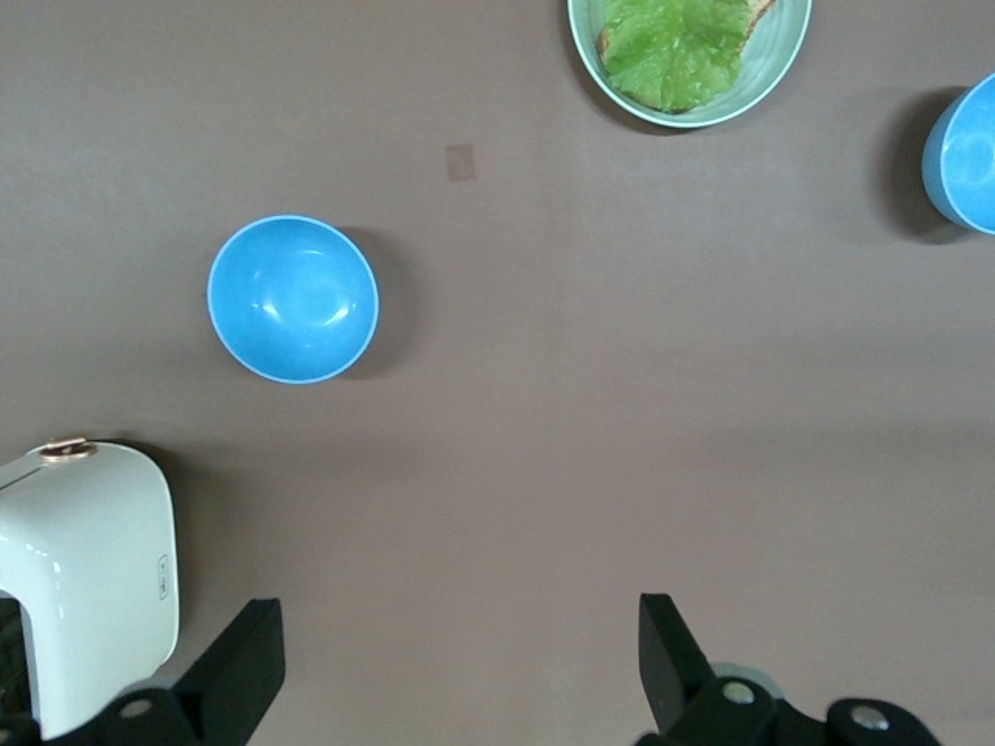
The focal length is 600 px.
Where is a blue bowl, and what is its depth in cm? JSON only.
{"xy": [291, 286], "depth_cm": 52.9}
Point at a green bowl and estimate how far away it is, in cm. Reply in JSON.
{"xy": [771, 47], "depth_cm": 50.9}
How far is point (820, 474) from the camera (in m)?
0.595
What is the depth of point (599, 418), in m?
0.574
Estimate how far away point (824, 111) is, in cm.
52.8
